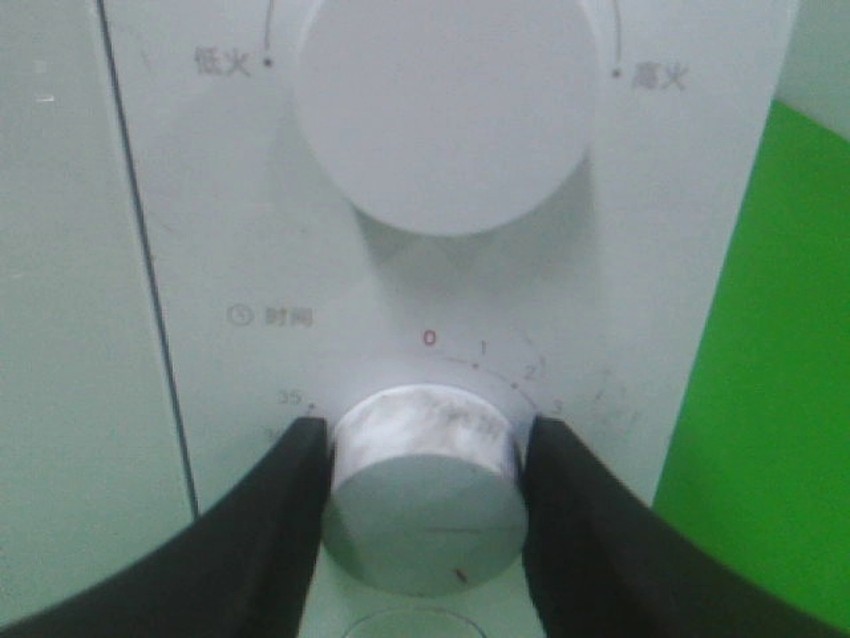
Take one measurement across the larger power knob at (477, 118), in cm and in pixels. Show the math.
Actual span ≈ 3.6 cm
Edge pixels: (298, 118), (593, 118)
Span in pixels = 593 − 298 = 295 px
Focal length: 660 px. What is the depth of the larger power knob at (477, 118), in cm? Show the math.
Depth = focal length × actual span / span in pixels = 660 × 3.6 / 295 = 8.1 cm
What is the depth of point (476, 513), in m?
0.11
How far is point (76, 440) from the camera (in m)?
0.13
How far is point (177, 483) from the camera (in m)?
0.13
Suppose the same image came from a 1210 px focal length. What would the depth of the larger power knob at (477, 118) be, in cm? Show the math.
Depth = focal length × actual span / span in pixels = 1210 × 3.6 / 295 = 14.8 cm
